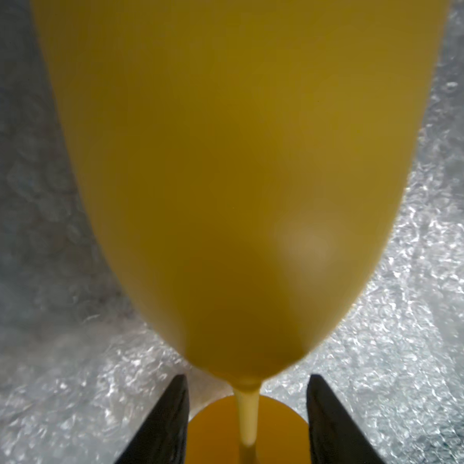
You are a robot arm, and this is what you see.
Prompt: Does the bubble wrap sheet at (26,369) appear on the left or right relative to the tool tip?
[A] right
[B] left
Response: [B]

